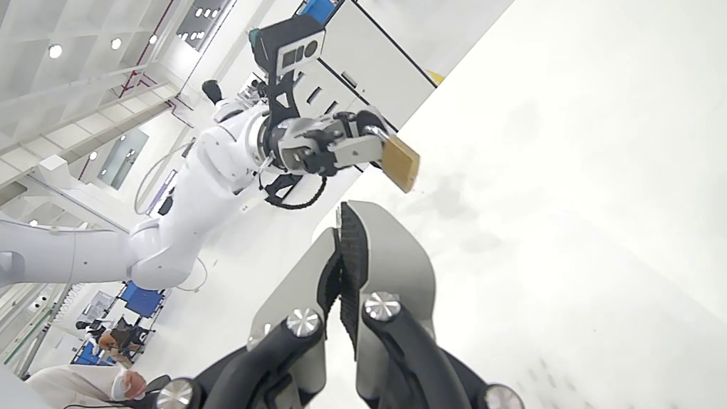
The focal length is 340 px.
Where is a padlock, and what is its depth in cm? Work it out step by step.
Location: (403, 162)
Edges: (382, 149), (416, 177)
Apparent span = √((416 - 382)² + (177 - 149)²) = 44 px
True span ≈ 3.9 cm
Depth = focal length · true span / apparent span = 340 · 3.9 / 44 = 30.1 cm
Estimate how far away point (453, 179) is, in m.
0.41
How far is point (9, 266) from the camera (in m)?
0.49
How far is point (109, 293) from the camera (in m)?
4.35
